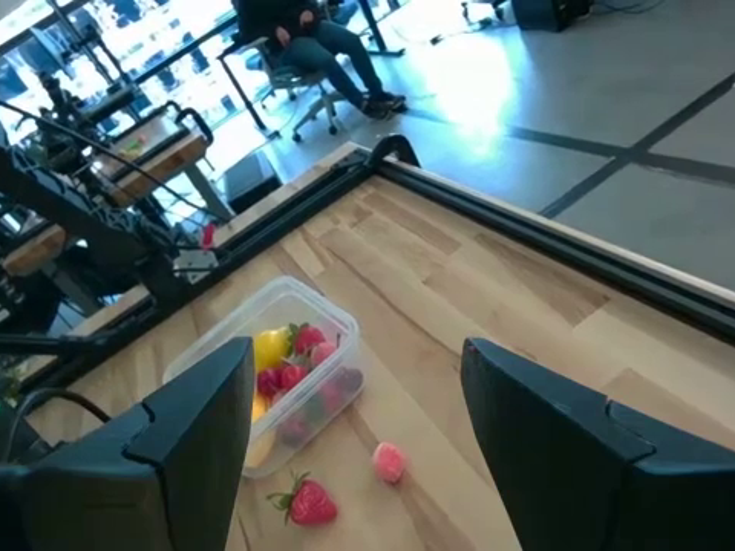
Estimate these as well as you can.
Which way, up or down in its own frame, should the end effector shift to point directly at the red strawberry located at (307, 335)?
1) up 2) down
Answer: 2
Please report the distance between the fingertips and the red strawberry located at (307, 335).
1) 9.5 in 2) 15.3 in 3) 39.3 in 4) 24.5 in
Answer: 2
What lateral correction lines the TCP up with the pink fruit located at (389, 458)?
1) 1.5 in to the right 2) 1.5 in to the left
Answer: 1
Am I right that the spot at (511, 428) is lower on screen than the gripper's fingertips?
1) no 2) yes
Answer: 2
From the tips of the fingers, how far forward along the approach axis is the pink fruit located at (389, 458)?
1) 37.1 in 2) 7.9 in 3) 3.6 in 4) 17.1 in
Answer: 2
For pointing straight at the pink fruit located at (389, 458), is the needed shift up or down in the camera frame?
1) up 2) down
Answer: 2
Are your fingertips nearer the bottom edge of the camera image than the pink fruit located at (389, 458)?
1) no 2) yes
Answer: 1
